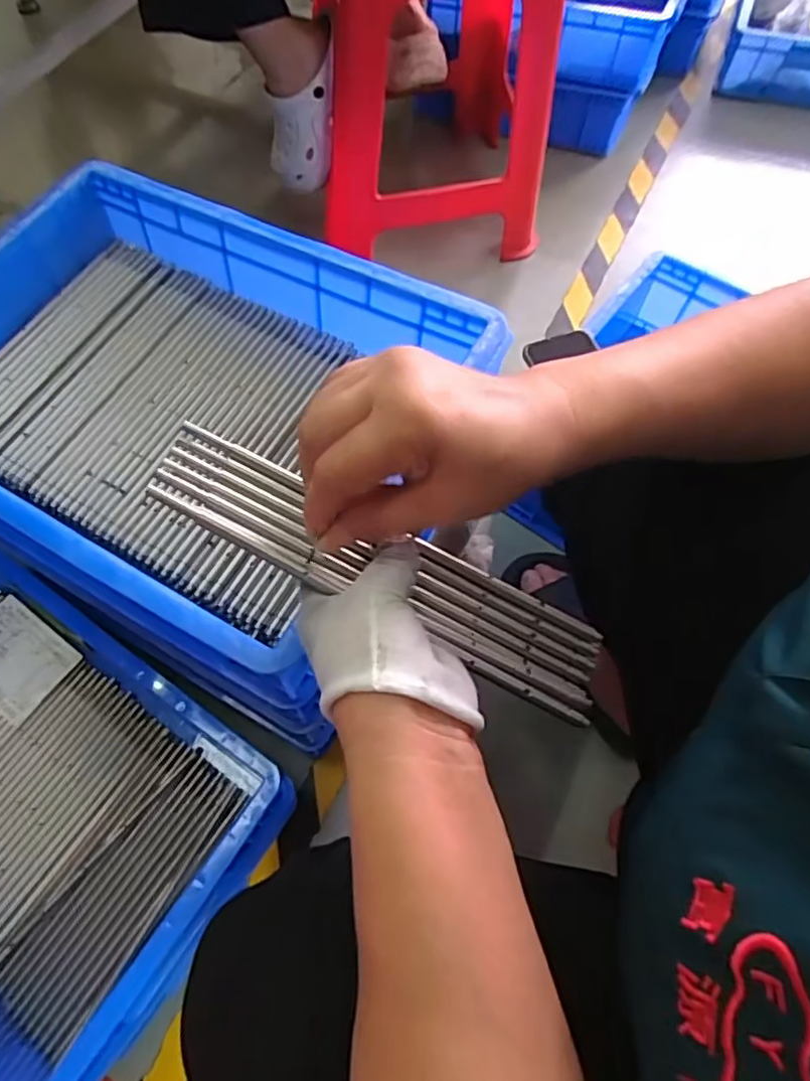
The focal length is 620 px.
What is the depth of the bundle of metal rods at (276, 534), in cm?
32.6
